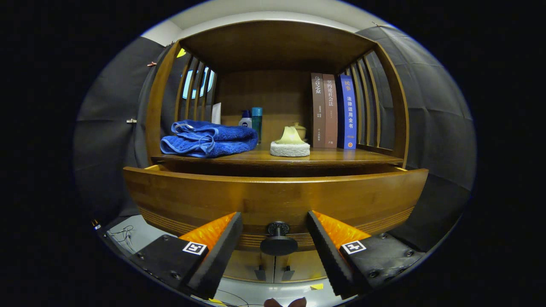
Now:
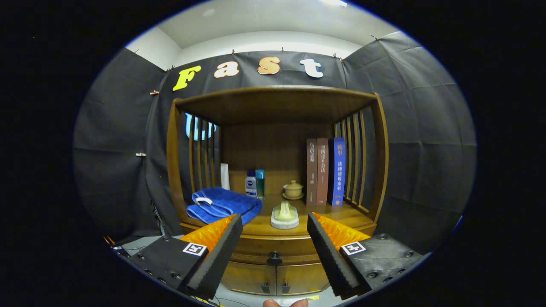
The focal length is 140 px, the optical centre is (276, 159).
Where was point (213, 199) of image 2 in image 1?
[197, 126]
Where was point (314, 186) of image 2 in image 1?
[322, 121]
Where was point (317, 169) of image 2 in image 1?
[324, 103]
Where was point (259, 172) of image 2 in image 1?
[257, 109]
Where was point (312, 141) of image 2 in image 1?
[317, 75]
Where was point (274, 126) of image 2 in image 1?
[275, 72]
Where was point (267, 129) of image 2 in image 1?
[267, 75]
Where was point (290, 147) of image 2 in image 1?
[291, 92]
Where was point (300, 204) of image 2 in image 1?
hidden
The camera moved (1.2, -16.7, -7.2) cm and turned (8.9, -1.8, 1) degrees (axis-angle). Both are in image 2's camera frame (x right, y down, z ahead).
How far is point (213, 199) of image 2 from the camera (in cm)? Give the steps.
Same point in image 1: (197, 126)
Lens distortion: too large to triangulate
Estimated depth ≈ 35.9 cm
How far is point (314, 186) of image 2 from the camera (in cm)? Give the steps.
Same point in image 1: (322, 121)
Lens distortion: too large to triangulate
Estimated depth ≈ 44.5 cm
